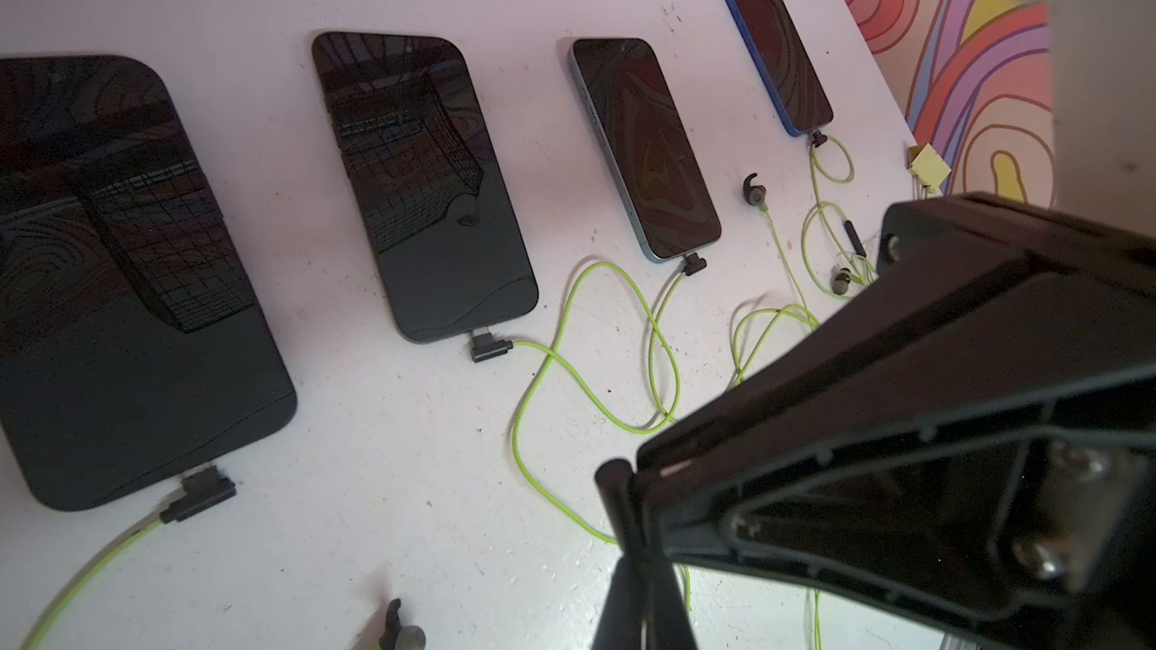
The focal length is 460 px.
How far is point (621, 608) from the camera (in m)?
0.078
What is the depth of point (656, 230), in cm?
30.3
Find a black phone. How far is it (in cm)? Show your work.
Position in the image: (618, 72)
Endpoints: (605, 39), (687, 252)
Size in the image = √((687 − 605)² + (252 − 39)²) = 228 px
Physical size ≈ 14.8 cm
Distance from the camera = focal length × physical size ÷ size in the image = 460 × 14.8 ÷ 228 = 29.9 cm
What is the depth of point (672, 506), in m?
0.083
